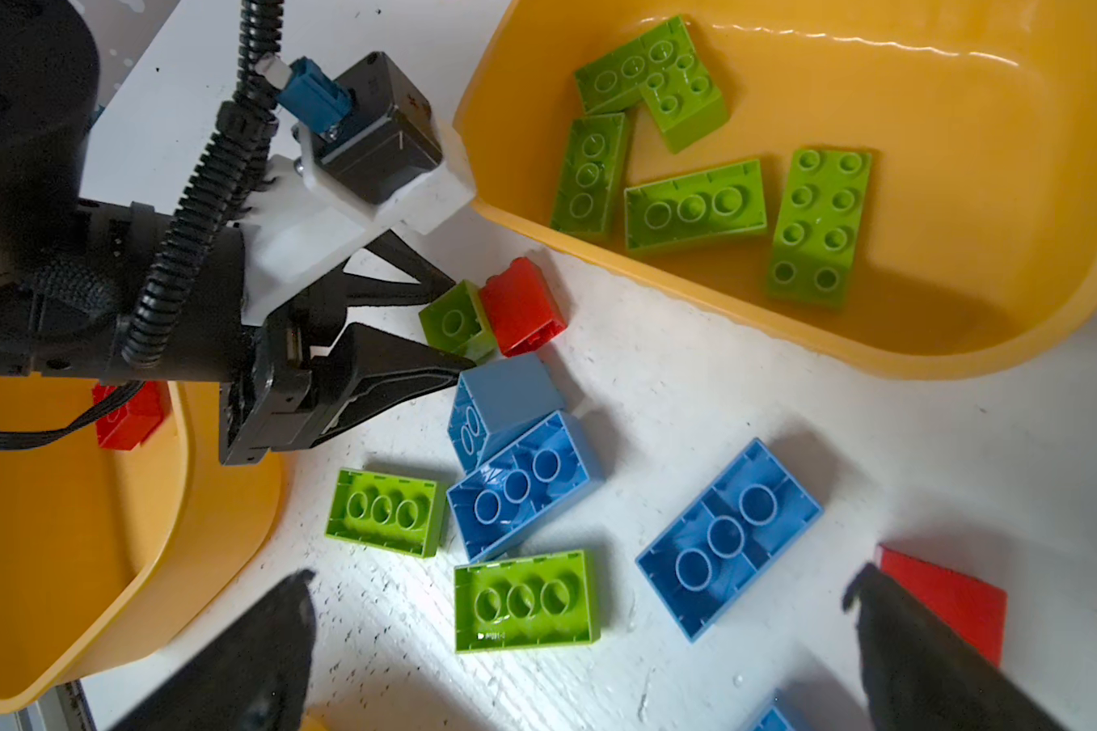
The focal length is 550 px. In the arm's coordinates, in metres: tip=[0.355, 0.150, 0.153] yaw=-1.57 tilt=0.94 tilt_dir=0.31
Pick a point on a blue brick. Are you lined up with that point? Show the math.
Blue brick: pixel (543, 471)
Spot straight below the gripper: (712, 571)
Error right in the image ≈ -0.069 m
Error up in the image ≈ 0.036 m
Image right, in the arm's axes = (cos(yaw), sin(yaw)) = (cos(-1.57), sin(-1.57)) = (0.001, -1.000)
Image up, in the arm's axes = (-sin(yaw), cos(yaw)) = (1.000, 0.001)
Move = error right × image right + error up × image up = -0.069 × (0.001, -1.000) + 0.036 × (1.000, 0.001) = (0.036, 0.069) m
Goal = tip + move = (0.355, 0.150) + (0.036, 0.069) = (0.391, 0.219) m
Distance to move = √(0.036² + 0.069²) = 0.078 m
Lined up (within 0.02 m)? 0.078 ≥ 0.02, so no
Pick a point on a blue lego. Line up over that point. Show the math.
Blue lego: pixel (753, 509)
Spot straight below the gripper: (712, 571)
Error right in the image ≈ 0.016 m
Error up in the image ≈ 0.020 m
Image right, in the arm's axes = (cos(yaw), sin(yaw)) = (cos(-1.57), sin(-1.57)) = (0.001, -1.000)
Image up, in the arm's axes = (-sin(yaw), cos(yaw)) = (1.000, 0.001)
Move = error right × image right + error up × image up = 0.016 × (0.001, -1.000) + 0.020 × (1.000, 0.001) = (0.020, -0.016) m
Goal = tip + move = (0.355, 0.150) + (0.020, -0.016) = (0.375, 0.134) m
Distance to move = √(0.020² + (-0.016)²) = 0.026 m
Lined up to begin with (within 0.02 m)? 0.026 ≥ 0.02, so no
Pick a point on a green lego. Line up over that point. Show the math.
Green lego: pixel (527, 599)
Spot straight below the gripper: (712, 571)
Error right in the image ≈ -0.083 m
Error up in the image ≈ -0.011 m
Image right, in the arm's axes = (cos(yaw), sin(yaw)) = (cos(-1.57), sin(-1.57)) = (0.001, -1.000)
Image up, in the arm's axes = (-sin(yaw), cos(yaw)) = (1.000, 0.001)
Move = error right × image right + error up × image up = -0.083 × (0.001, -1.000) + (-0.011) × (1.000, 0.001) = (-0.011, 0.083) m
Goal = tip + move = (0.355, 0.150) + (-0.011, 0.083) = (0.344, 0.233) m
Distance to move = √((-0.011)² + 0.083²) = 0.084 m
Lined up to begin with (within 0.02 m)? 0.084 ≥ 0.02, so no
